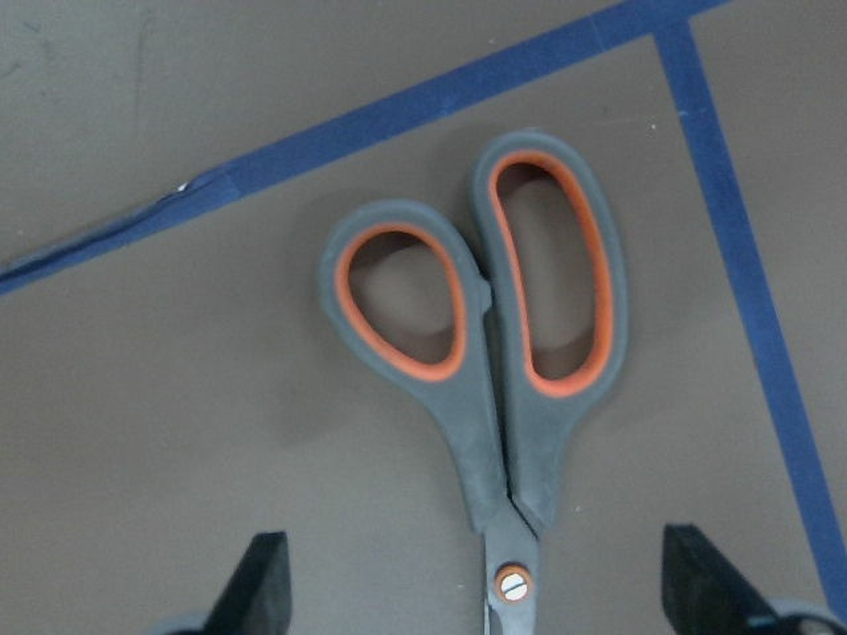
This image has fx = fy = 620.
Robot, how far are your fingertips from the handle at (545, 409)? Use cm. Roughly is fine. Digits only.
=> 4
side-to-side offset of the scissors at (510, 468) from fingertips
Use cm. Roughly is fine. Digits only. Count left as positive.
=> -1
